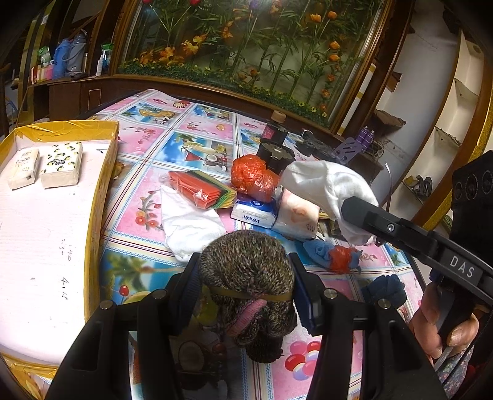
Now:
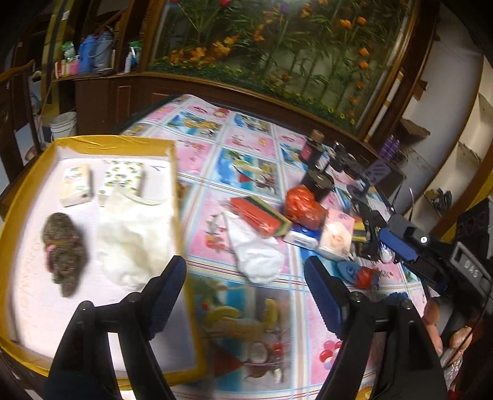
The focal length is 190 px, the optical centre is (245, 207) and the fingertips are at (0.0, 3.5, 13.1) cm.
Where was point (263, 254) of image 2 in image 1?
[193, 226]
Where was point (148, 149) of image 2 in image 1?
[93, 132]
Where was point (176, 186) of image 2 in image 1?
[114, 165]
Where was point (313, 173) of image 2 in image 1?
[269, 146]
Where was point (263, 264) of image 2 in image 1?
[191, 237]
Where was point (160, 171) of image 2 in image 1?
[103, 153]
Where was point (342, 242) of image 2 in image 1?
[306, 217]
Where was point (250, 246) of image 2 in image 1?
[180, 218]
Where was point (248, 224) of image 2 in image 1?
[186, 197]
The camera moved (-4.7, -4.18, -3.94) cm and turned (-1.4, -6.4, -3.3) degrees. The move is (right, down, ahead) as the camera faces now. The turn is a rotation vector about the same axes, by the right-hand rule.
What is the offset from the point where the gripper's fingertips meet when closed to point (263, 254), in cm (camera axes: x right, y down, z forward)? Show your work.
Same point in image 1: (193, 226)
Lens distortion: small
Without the rotation = (193, 226) rotated by (1.4, 6.4, 3.3) degrees = (214, 219)
Shift in x = 214 − 263 = -49 px
Pixels from centre = 214 − 245 = -31 px
Depth = (focal length × move right − pixels from centre × move ahead) ÷ shift = (190 × (-4.7) − (-31) × (-3.94)) ÷ (-49) = (-893 − 122.14) ÷ (-49) = -1015.14 ÷ (-49) = 20.7 cm
Right of the camera ≈ 2.0 cm
Down from the camera ≈ 5.4 cm
Offset = (right, down, depth) − fingertips = (2.0, 5.4, 20.7) − (0.0, 3.5, 13.1) = (2.0, 1.9, 7.6) cm
Between the fingers? no
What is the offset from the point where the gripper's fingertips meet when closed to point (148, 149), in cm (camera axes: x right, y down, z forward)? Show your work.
Same point in image 1: (93, 132)
Lens distortion: too large to triangulate
Estimated depth ≈ 27.5 cm
Right of the camera ≈ -16.2 cm
Down from the camera ≈ -9.7 cm
Offset = (right, down, depth) − fingertips = (-16.2, -9.7, 27.5) − (0.0, 3.5, 13.1) = (-16.2, -13.2, 14.4) cm
Between the fingers? no
